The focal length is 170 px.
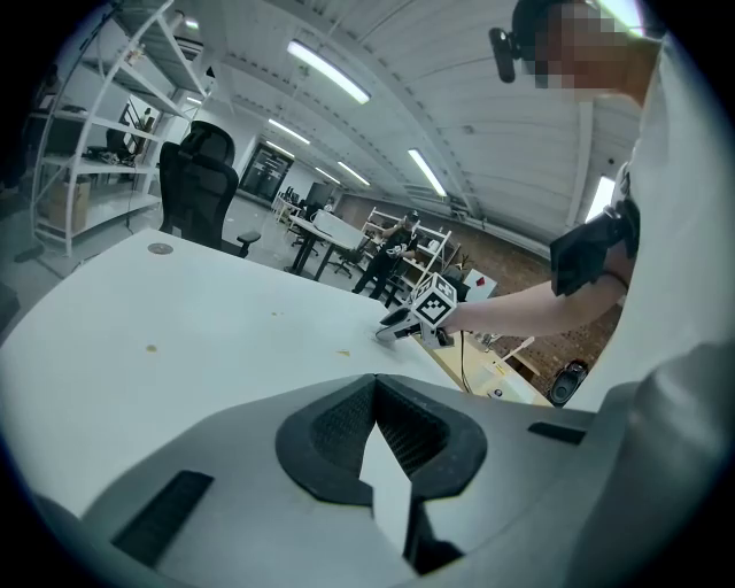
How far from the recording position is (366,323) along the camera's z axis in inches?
19.14

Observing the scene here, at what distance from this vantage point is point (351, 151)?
3927mm

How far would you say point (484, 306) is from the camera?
1.035 feet

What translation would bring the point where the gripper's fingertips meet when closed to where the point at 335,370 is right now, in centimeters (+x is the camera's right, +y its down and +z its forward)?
(-6.7, 7.7, 15.6)

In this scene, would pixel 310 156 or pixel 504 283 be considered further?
pixel 310 156

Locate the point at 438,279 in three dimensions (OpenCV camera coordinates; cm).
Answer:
(13.6, -2.3, 34.4)

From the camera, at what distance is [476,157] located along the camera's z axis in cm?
204.7

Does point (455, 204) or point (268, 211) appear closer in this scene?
point (455, 204)

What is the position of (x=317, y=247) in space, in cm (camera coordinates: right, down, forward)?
(-153.6, -122.2, 471.4)

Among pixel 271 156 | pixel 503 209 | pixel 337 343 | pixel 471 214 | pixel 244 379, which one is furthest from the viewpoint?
pixel 271 156

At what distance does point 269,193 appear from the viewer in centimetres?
507.6

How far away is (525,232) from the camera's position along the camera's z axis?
114.50 inches

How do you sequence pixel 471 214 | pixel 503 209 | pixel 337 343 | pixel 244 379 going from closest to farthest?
pixel 244 379
pixel 337 343
pixel 503 209
pixel 471 214

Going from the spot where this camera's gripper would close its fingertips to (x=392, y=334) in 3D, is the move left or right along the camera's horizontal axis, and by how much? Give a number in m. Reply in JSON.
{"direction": "right", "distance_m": 0.039}

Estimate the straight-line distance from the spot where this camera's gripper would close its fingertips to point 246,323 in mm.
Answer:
245

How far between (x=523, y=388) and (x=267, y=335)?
2.364ft

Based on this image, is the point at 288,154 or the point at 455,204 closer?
the point at 455,204

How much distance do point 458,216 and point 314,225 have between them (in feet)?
11.016

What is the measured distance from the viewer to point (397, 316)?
43.3cm

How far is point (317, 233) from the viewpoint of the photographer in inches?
79.61

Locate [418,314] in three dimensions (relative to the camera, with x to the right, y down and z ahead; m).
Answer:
(0.092, 0.047, 0.335)

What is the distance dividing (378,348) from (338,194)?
635.7cm

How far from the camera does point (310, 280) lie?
52.8 cm

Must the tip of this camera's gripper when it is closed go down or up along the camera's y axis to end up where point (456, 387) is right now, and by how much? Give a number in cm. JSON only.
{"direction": "down", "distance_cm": 21.0}

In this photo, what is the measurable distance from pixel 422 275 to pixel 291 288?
381.6cm

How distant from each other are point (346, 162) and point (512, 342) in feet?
20.728

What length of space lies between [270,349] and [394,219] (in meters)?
5.067
